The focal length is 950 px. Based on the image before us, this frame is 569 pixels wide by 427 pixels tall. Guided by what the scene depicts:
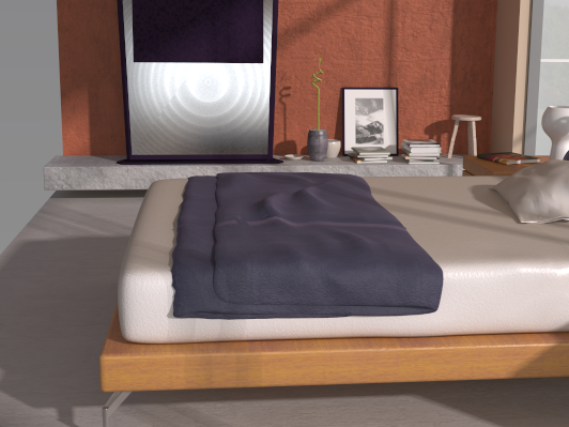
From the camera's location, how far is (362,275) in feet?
10.2

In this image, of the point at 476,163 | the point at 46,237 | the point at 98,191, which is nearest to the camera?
the point at 476,163

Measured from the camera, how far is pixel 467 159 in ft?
18.3

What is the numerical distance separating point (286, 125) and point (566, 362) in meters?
4.78

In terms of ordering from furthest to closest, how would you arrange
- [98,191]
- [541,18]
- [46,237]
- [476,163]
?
1. [98,191]
2. [541,18]
3. [46,237]
4. [476,163]

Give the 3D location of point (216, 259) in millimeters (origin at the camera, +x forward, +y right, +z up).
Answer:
(3123, -222, -151)

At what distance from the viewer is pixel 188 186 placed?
4.47 m

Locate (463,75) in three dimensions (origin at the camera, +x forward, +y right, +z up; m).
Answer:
(7.74, 1.47, 1.13)

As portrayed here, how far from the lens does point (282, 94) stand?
301 inches

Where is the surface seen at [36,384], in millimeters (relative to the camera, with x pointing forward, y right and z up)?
(3624, -933, -646)

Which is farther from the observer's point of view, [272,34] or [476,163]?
[272,34]

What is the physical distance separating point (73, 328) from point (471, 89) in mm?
4548

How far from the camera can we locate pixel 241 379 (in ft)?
10.2

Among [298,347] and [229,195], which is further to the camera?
[229,195]

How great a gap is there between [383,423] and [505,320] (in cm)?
55

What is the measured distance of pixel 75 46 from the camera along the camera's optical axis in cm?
745

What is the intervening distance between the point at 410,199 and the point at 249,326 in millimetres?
1401

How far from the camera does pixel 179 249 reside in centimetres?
325

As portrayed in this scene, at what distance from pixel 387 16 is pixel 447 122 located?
3.29 feet

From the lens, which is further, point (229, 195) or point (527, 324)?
point (229, 195)

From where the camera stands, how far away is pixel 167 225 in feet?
12.3

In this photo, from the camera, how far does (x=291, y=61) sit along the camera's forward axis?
7.61 metres

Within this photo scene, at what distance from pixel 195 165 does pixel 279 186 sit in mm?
2855
